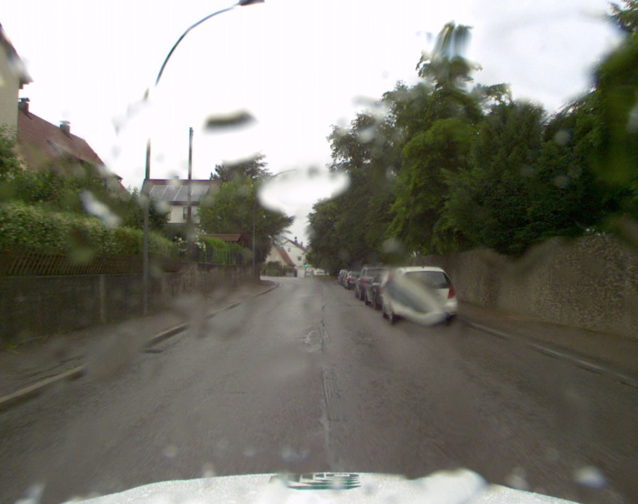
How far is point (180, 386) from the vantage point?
712cm

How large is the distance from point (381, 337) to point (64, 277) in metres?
7.26

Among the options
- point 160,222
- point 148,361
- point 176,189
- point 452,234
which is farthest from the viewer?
point 176,189

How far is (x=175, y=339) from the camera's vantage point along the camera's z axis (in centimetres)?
1211

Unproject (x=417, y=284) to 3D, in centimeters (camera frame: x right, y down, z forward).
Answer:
(260, 86, 1480)

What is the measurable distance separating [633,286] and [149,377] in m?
9.57

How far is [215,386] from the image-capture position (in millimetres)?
7055

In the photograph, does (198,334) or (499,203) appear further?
(499,203)

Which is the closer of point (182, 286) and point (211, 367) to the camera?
point (211, 367)

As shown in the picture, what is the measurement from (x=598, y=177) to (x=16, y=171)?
1596 cm

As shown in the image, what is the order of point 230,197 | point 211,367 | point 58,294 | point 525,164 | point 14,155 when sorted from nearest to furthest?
point 211,367
point 58,294
point 525,164
point 14,155
point 230,197

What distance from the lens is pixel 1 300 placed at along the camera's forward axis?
9.79 meters

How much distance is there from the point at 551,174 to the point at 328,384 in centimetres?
1081

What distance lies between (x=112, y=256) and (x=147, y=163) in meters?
3.28

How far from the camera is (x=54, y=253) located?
12192 mm

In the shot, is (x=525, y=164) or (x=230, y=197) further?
(x=230, y=197)

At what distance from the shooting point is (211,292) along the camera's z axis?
96.0 feet

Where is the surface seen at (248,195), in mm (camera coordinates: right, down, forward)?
(-6542, -5024, 50265)

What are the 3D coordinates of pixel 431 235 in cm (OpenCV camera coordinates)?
(614, -88, 3063)

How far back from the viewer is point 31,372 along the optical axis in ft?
25.9

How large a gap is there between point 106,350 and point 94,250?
5.39m

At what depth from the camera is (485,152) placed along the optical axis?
1685 cm

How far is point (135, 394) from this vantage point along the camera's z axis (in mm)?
6755
